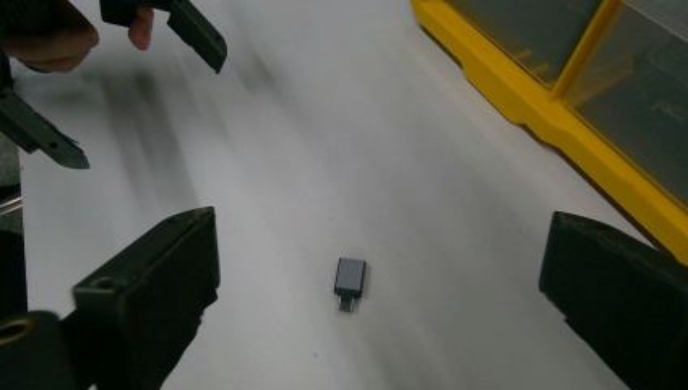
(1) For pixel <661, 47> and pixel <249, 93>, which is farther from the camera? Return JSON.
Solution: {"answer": "pixel <249, 93>"}
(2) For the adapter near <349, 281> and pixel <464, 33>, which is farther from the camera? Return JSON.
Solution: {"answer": "pixel <464, 33>"}
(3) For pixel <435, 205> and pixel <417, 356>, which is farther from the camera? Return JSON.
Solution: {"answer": "pixel <435, 205>"}
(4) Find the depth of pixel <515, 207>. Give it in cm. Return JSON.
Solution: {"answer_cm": 20.3}
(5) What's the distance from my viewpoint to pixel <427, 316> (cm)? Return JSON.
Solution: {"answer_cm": 17.8}
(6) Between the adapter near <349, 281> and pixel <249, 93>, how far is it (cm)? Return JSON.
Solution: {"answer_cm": 16.4}
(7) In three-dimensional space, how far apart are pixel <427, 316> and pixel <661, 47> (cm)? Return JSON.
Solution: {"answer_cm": 15.8}
